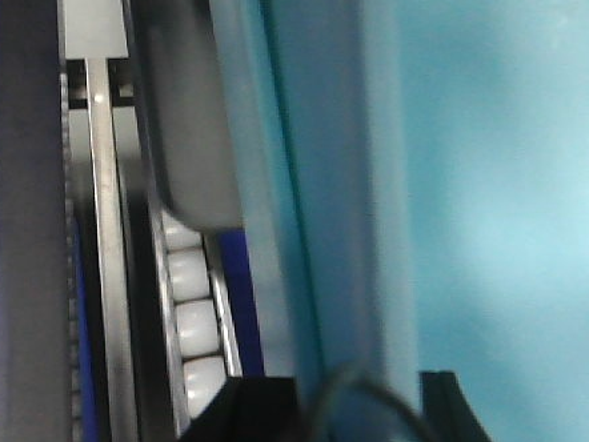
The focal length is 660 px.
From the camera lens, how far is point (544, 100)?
0.209 m

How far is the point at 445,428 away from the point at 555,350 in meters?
0.135

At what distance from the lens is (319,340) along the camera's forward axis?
0.294 ft

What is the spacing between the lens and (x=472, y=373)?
0.204 metres

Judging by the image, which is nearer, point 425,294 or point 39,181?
point 425,294

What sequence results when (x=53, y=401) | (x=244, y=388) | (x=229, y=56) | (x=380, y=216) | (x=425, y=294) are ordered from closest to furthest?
1. (x=380, y=216)
2. (x=244, y=388)
3. (x=229, y=56)
4. (x=425, y=294)
5. (x=53, y=401)

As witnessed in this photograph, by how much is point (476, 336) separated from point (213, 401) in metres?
0.127

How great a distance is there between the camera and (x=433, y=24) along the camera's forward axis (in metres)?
0.206

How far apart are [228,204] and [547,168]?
0.746ft

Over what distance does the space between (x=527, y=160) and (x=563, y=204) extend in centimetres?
1.8

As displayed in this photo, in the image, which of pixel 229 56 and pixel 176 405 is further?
pixel 176 405

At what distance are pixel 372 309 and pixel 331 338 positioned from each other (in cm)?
1.4

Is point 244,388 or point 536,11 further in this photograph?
point 536,11

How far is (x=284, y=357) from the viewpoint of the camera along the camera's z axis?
105 mm

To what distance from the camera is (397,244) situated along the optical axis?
73mm

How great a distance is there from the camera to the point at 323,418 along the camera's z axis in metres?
0.092

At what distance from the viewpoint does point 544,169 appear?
0.208m

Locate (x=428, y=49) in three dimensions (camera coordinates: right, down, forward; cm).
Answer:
(4.2, -5.4, 20.6)

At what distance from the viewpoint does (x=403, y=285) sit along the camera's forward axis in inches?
2.90

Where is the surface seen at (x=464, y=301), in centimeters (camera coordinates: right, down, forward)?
(5.3, 2.5, 20.3)

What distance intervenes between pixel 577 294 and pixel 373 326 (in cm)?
15.4

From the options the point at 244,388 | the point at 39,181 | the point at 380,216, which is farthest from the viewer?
the point at 39,181

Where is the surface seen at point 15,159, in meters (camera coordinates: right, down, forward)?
(-0.159, -0.035, 0.388)
